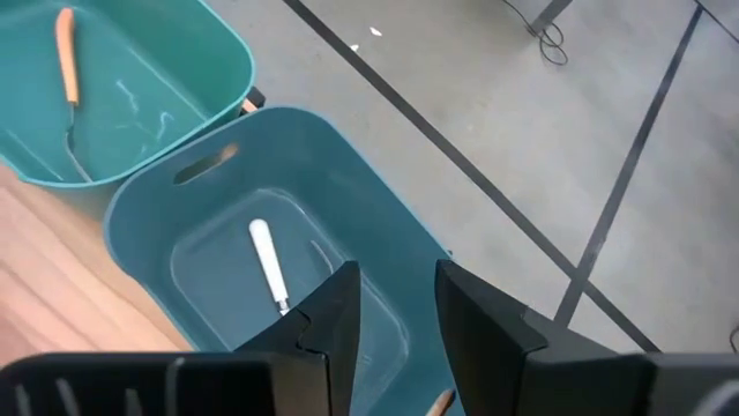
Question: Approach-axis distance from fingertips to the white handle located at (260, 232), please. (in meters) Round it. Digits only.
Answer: 0.24

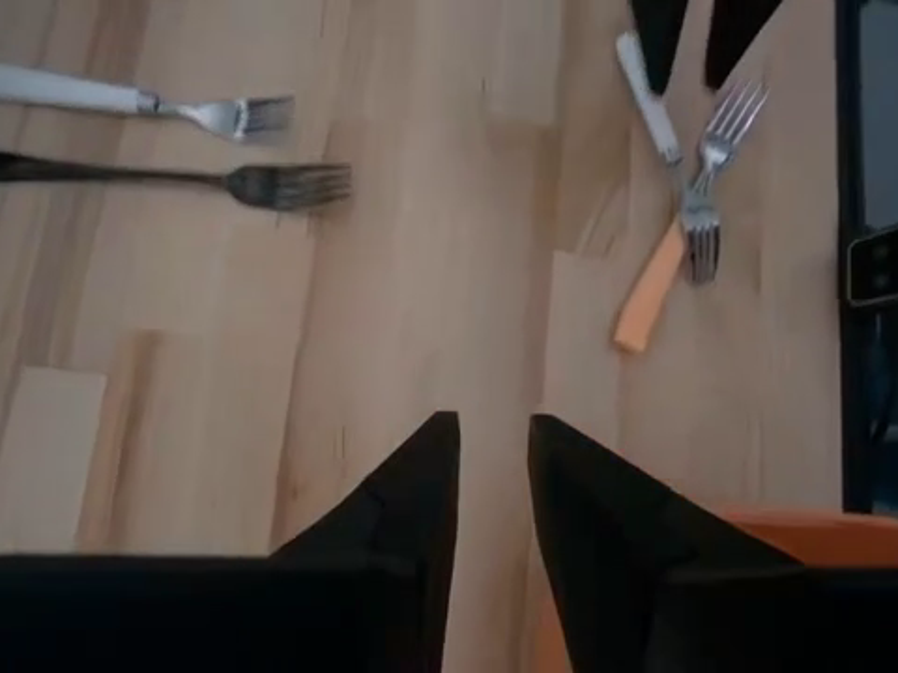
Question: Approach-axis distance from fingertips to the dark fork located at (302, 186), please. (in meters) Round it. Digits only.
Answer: 0.26

